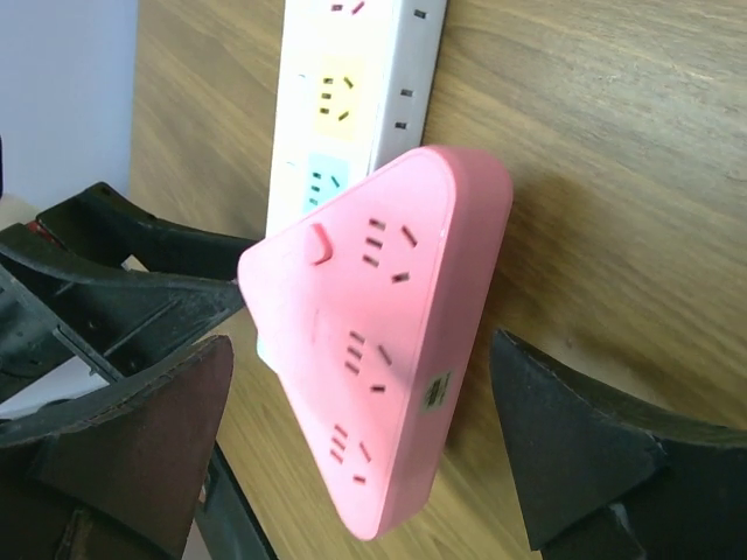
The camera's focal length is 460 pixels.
**What is the camera-relative position of the long white power strip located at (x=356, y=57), in centimeters, with the axes x right, y down, z forward?**
[-0.8, -9.1, 18.5]

